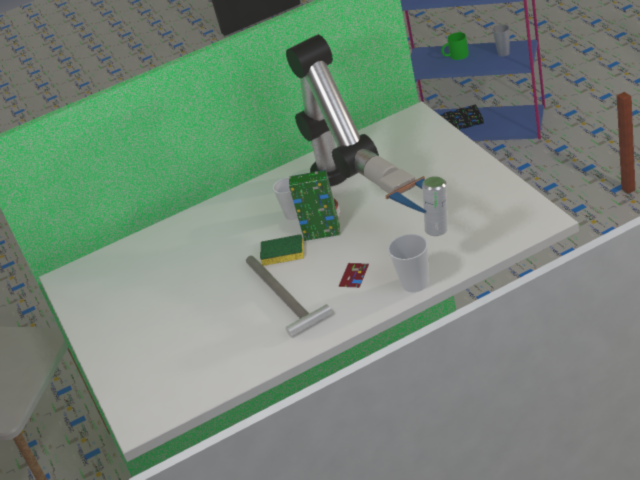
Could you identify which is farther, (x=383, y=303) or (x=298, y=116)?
(x=298, y=116)

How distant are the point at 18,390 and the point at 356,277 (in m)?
1.222

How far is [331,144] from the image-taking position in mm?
2916

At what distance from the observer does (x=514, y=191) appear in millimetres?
2784

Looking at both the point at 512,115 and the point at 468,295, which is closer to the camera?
the point at 468,295

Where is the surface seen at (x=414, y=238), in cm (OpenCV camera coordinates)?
(21.7, -0.3, 256.0)

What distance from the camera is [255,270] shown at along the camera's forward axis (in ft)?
8.941

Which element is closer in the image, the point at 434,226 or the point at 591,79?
the point at 434,226

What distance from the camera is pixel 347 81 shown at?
3.105m

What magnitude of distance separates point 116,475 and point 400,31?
166.6 cm

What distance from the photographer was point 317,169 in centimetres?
297.8

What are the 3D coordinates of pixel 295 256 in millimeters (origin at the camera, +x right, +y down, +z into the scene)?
(-60, 41, 2745)

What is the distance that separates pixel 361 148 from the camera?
105.78 inches

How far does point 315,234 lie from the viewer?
2.792 m

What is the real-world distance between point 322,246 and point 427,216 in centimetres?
35.7

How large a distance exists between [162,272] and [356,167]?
0.570 m

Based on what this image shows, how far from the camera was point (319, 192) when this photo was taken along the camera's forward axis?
8.895 ft
